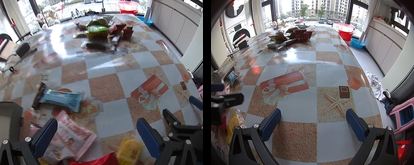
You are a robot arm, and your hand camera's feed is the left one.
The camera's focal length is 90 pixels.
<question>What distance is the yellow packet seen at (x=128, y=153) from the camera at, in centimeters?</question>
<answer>I'd estimate 11.2 cm.</answer>
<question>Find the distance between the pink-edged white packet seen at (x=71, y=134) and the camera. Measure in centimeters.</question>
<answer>Looks like 13.1 cm.</answer>
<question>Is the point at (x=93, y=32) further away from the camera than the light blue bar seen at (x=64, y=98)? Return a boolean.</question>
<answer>true</answer>
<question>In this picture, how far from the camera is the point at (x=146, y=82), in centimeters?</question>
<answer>Around 19.6 cm.</answer>
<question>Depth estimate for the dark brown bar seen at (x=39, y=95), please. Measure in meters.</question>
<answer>It's roughly 0.179 m from the lens.</answer>
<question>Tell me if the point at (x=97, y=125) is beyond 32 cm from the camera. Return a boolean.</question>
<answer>false</answer>
